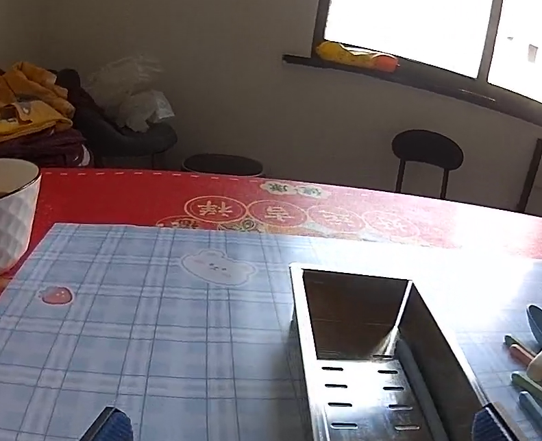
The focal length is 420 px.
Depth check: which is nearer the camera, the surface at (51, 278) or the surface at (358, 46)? The surface at (51, 278)
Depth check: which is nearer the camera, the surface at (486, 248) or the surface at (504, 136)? The surface at (486, 248)
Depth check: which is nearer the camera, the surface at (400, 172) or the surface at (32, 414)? The surface at (32, 414)
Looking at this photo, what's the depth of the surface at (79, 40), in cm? 112.3 cm
